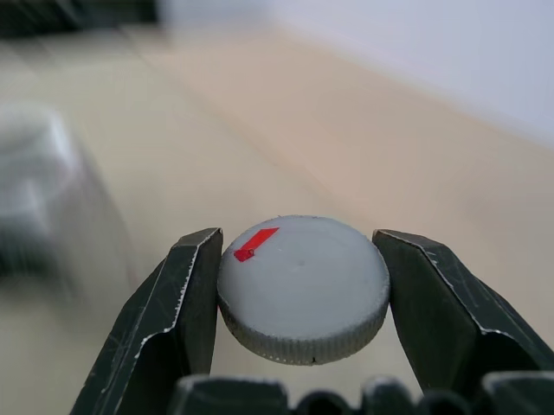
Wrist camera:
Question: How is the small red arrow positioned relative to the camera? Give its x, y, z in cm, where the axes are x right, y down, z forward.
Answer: (-0.8, 1.3, 9.4)

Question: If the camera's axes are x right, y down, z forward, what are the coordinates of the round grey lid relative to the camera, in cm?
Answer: (0.8, 1.9, 8.5)

